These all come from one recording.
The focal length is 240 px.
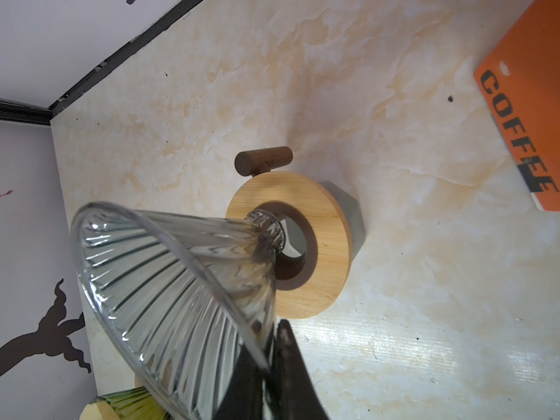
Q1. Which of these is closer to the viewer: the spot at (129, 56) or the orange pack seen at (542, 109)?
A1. orange pack seen at (542, 109)

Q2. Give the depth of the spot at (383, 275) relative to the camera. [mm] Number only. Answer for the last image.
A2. 244

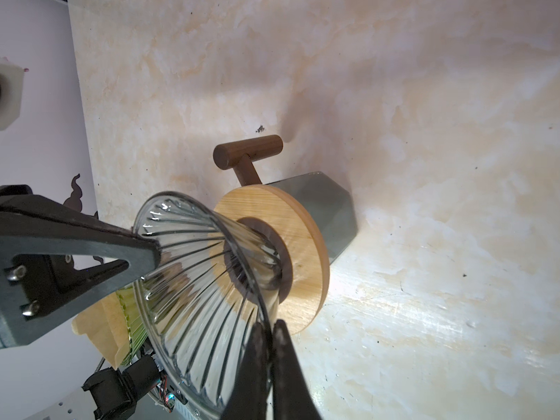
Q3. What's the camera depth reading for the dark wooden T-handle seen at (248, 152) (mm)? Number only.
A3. 197

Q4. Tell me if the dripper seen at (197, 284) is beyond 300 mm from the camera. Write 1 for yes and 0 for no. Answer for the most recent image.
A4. 0

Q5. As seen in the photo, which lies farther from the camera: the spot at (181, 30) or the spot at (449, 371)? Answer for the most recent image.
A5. spot at (181, 30)

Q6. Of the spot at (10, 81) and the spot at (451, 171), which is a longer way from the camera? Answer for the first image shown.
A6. spot at (10, 81)

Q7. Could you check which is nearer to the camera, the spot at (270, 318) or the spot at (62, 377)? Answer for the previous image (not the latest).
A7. spot at (270, 318)

